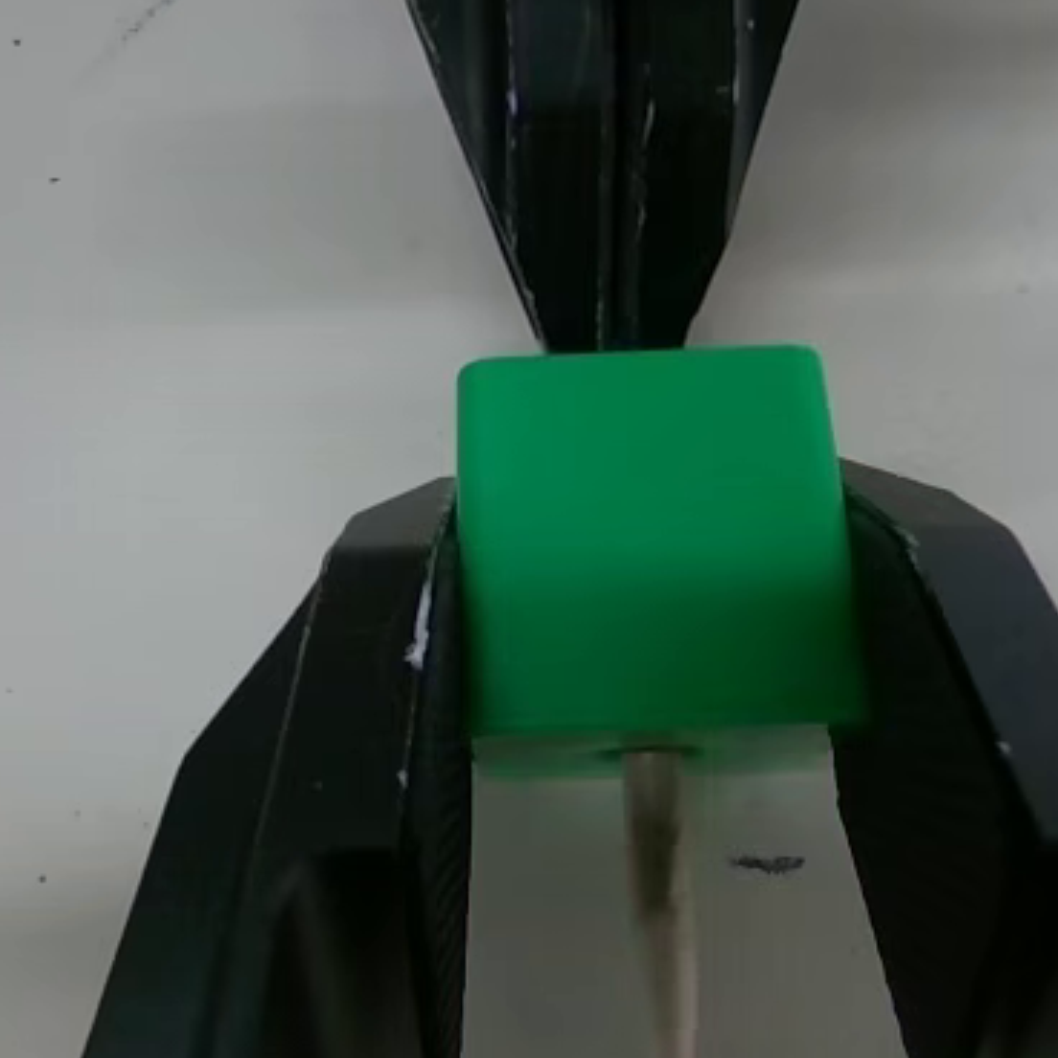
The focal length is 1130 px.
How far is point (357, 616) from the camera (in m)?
0.071
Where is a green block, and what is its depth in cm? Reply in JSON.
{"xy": [656, 533], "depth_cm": 7.8}
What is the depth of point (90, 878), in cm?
9.2
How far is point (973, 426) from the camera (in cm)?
10.5
